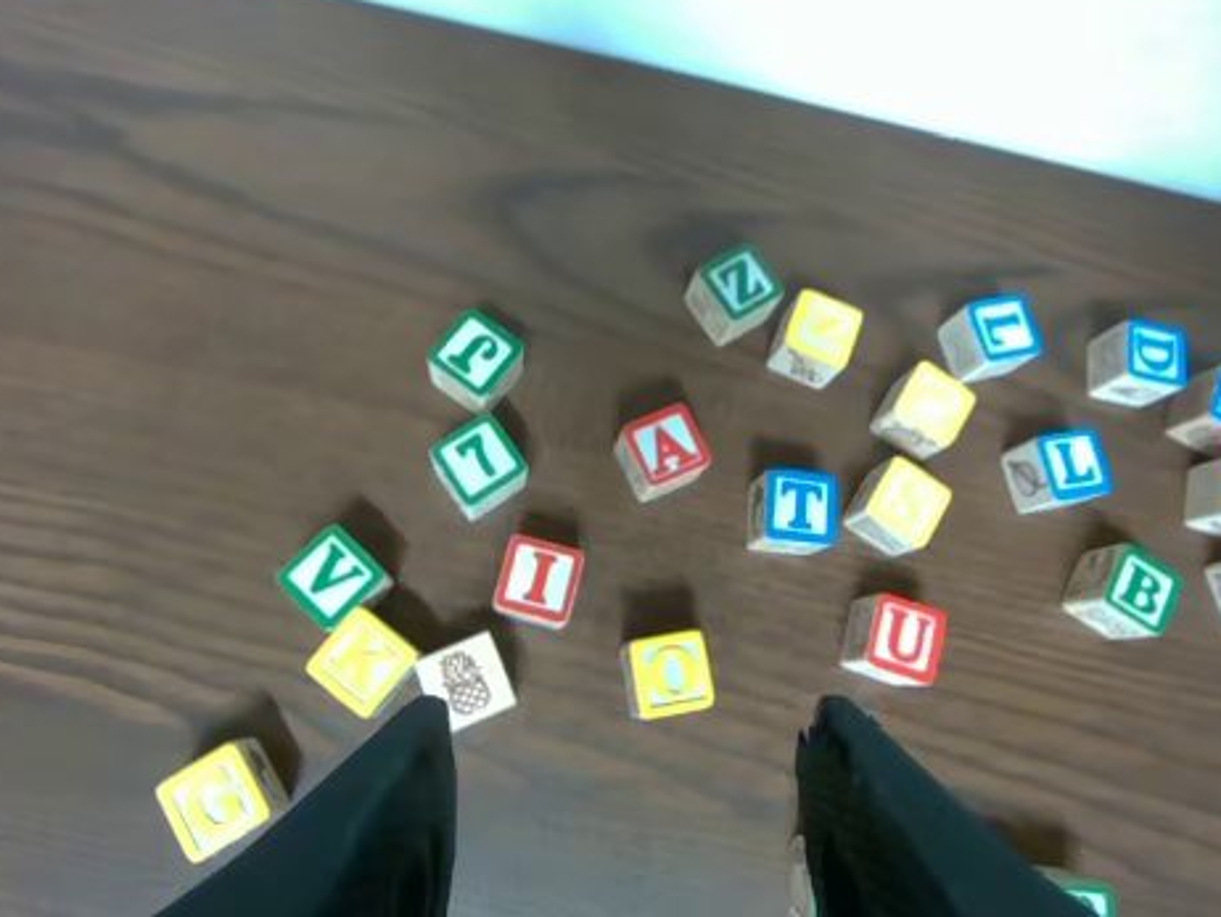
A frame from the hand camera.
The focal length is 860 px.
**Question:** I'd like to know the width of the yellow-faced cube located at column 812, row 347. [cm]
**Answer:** 3.3 centimeters.

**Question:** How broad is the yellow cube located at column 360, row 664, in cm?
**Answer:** 3.2 centimeters.

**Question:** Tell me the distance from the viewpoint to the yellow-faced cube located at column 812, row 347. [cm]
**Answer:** 37.9 centimeters.

